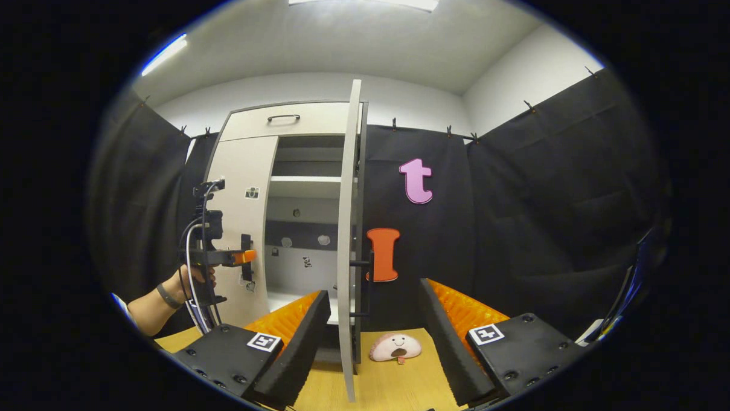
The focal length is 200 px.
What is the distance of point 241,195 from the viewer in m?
0.505

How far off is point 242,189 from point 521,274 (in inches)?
48.20

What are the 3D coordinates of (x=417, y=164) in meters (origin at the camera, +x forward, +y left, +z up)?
(1.095, -0.310, 0.275)

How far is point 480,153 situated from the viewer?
105.0 centimetres

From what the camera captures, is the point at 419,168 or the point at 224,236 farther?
the point at 419,168

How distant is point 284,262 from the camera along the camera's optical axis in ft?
2.508

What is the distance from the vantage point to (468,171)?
3.525 ft

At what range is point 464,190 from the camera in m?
1.046

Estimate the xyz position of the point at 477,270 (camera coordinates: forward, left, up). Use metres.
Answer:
(0.907, -0.634, -0.418)

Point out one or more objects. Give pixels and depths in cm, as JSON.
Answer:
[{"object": "small pink plush", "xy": [395, 346], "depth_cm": 56.8}, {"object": "shoe cabinet", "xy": [297, 121], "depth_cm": 57.2}]

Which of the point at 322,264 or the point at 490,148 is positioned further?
the point at 490,148

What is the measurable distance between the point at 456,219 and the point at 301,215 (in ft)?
2.685

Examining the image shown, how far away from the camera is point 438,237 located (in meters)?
0.995

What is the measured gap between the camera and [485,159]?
0.998 meters

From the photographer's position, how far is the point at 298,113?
1.907 ft

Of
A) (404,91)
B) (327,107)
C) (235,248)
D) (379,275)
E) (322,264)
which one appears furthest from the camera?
(404,91)

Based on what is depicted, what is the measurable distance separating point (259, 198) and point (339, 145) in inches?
13.09

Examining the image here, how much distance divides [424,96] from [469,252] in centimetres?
210.1
